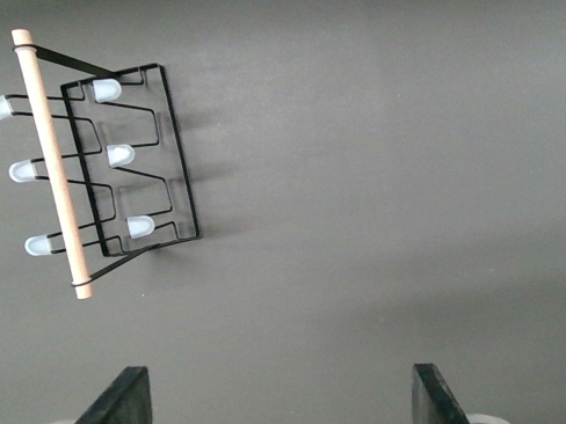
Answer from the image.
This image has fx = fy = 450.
measured depth of point [229, 400] ... 61.9 cm.
measured depth of point [502, 283] ... 56.9 cm.
measured depth of point [415, 63] ... 54.9 cm.
measured depth of point [299, 30] ... 55.8 cm.
